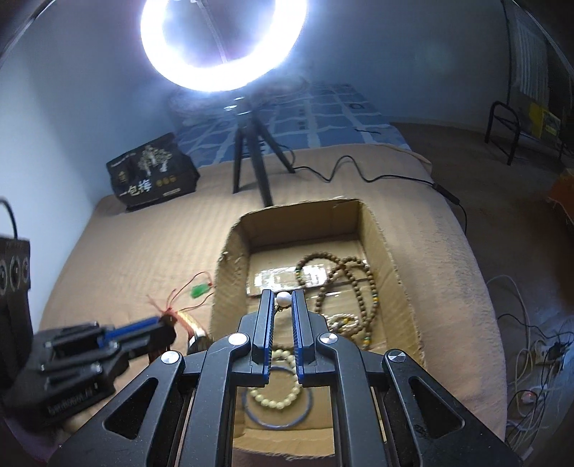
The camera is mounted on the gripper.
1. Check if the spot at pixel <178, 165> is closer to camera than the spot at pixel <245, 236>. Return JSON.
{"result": false}
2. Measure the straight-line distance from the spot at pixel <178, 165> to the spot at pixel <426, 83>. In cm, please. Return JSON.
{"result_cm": 166.7}
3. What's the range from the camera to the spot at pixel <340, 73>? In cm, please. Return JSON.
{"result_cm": 113.4}
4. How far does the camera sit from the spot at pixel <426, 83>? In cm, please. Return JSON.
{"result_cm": 102.4}
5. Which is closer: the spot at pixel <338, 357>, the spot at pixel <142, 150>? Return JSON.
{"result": "spot at pixel <338, 357>"}
